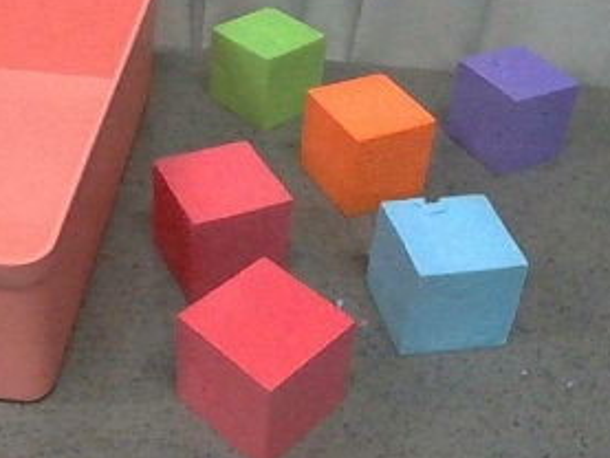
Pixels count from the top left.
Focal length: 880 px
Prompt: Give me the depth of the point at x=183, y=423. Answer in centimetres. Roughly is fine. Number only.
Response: 43

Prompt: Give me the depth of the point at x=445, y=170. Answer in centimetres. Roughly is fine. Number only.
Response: 62

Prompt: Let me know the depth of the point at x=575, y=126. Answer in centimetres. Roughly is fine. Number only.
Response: 69

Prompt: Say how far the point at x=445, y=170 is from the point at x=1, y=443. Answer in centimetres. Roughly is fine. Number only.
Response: 35

